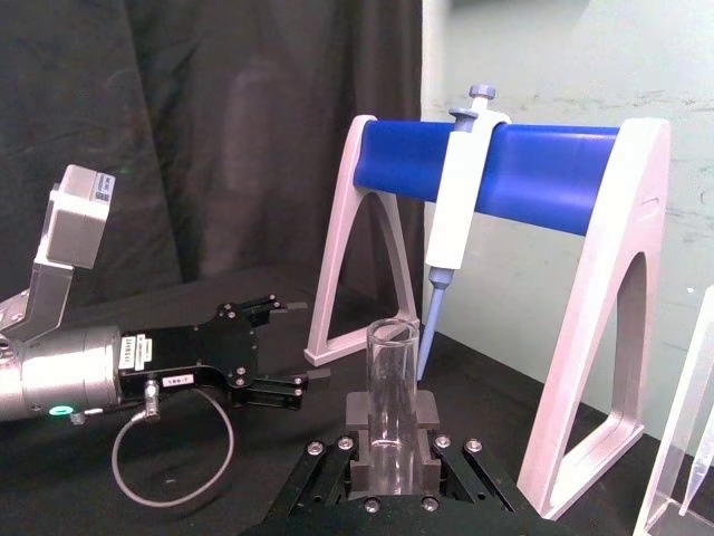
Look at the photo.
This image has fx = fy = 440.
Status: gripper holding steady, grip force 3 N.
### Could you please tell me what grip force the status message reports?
The reported grip force is 3 N.

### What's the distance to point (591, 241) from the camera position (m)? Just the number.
0.265

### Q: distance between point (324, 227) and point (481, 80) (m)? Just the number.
0.389

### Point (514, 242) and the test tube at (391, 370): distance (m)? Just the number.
0.711

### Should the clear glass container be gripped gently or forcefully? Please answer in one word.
Gently

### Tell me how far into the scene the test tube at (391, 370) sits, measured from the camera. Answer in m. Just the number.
0.141

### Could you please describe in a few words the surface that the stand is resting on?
A black tabletop

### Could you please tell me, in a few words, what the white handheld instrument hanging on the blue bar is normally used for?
Measuring and transferring small liquid volumes

